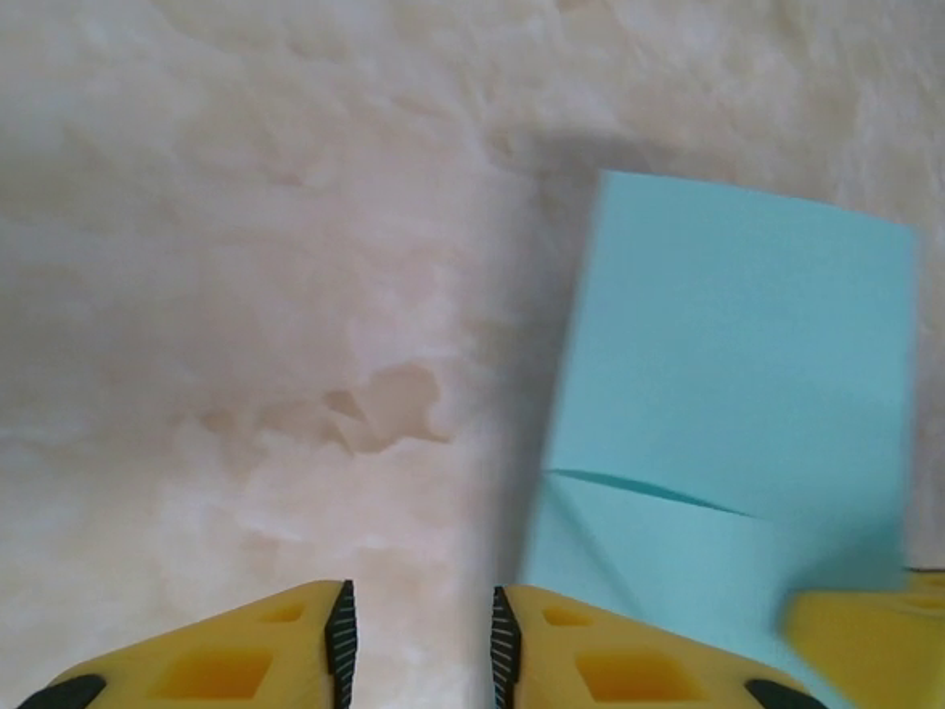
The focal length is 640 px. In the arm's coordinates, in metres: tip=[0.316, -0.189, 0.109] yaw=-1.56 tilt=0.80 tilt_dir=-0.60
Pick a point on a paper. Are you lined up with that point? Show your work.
Paper: at (728, 449)
Where the gripper would land if lowered vertically: (250, 556)
Error right in the image ~ 0.114 m
Error up in the image ~ 0.030 m
Image right, in the arm's axes = (cos(yaw), sin(yaw)) = (cos(-1.56), sin(-1.56)) = (0.011, -1.000)
Image up, in the arm's axes = (-sin(yaw), cos(yaw)) = (1.000, 0.011)
Move = error right * image right + error up * image up = 0.114 * (0.011, -1.000) + 0.030 * (1.000, 0.011) = (0.031, -0.114) m
Goal = tip + move = (0.316, -0.189) + (0.031, -0.114) = (0.347, -0.303) m
Distance to move = sqrt(0.031**2 + (-0.114)**2) = 0.118 m
Lined up (within 0.02 m)? 0.118 >= 0.02, so no
